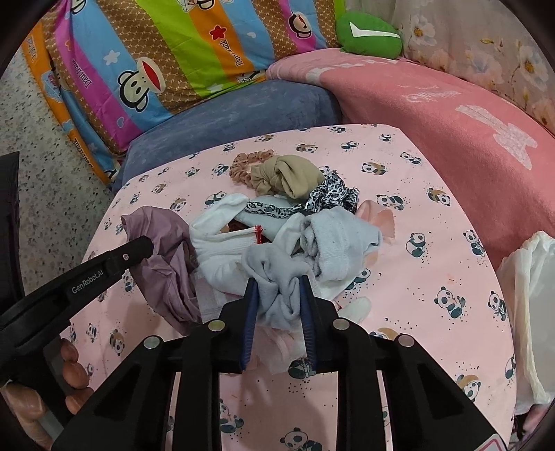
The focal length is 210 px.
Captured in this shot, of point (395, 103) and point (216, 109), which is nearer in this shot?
point (395, 103)

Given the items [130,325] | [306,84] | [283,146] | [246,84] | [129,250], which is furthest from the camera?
[246,84]

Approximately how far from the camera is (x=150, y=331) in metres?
0.189

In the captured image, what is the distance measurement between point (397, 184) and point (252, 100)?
1.865ft

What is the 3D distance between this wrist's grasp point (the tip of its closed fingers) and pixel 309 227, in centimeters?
6.1

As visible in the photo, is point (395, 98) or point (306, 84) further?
point (306, 84)

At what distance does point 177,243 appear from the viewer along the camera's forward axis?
0.528ft

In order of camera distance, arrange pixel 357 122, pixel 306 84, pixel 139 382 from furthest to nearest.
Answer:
pixel 306 84 > pixel 357 122 > pixel 139 382

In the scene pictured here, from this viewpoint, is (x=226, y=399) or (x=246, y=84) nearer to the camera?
(x=226, y=399)

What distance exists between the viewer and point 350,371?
2.07 inches

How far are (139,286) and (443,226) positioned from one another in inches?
12.10

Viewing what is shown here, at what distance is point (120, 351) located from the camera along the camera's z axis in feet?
0.581

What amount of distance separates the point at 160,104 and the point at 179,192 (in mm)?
595

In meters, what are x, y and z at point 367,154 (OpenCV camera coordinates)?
(0.134, -0.120, 0.290)

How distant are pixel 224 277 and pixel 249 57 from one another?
922 millimetres

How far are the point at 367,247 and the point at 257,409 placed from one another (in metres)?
0.161

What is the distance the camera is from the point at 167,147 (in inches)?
19.03

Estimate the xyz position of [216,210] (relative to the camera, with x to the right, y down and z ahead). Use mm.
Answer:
(-60, -23, 199)

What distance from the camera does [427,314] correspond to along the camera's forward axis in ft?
0.476

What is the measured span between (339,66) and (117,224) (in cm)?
79.3

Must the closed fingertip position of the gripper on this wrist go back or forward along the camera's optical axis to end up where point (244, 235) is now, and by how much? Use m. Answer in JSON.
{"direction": "forward", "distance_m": 0.057}

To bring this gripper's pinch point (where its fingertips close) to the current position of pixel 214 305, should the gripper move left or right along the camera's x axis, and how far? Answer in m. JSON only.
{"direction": "left", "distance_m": 0.048}

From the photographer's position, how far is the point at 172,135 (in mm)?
523

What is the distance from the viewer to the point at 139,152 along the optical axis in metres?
0.530

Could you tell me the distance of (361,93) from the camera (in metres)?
0.435

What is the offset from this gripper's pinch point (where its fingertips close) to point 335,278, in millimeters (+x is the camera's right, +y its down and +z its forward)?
(43, -2, 30)

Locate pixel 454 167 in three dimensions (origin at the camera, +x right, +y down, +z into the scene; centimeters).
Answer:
(33.7, -12.6, 29.5)
